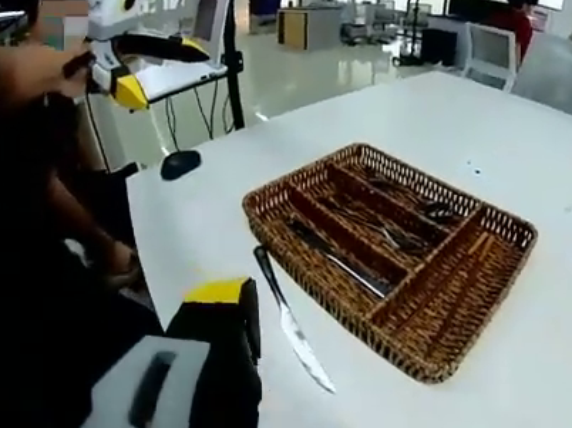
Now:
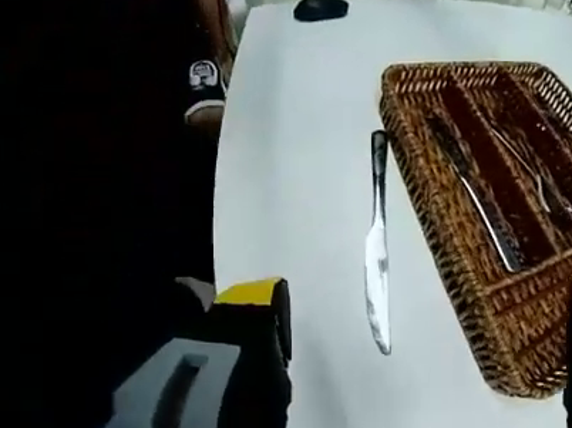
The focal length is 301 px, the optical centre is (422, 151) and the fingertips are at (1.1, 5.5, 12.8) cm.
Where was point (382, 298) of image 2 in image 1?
[311, 357]
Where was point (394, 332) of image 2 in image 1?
[331, 376]
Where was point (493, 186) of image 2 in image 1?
[352, 251]
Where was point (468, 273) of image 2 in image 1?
[350, 310]
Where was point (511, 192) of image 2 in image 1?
[362, 249]
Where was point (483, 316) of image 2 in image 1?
[382, 337]
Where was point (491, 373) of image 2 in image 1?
[413, 373]
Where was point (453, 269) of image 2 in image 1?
[344, 315]
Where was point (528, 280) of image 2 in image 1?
[403, 299]
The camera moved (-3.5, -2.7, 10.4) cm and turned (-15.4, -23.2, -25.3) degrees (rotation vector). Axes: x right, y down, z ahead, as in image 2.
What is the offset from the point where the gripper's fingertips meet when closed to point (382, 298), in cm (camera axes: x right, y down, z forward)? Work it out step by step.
Match in image 1: (311, 357)
Lens distortion: too large to triangulate
Estimated depth ≈ 22.3 cm
Right of the camera ≈ -3.2 cm
Down from the camera ≈ 12.0 cm
Offset = (right, down, depth) - fingertips = (-3.2, 12.0, 22.3) - (1.1, 5.5, 12.8) = (-4.3, 6.5, 9.5) cm
If I closed now, would that point be between the fingertips? no
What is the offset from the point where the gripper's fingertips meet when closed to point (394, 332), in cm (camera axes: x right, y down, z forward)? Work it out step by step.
Match in image 1: (331, 376)
Lens distortion: too large to triangulate
Estimated depth ≈ 20.6 cm
Right of the camera ≈ -2.2 cm
Down from the camera ≈ 14.3 cm
Offset = (right, down, depth) - fingertips = (-2.2, 14.3, 20.6) - (1.1, 5.5, 12.8) = (-3.3, 8.8, 7.8) cm
If I closed now, would that point be between the fingertips? no
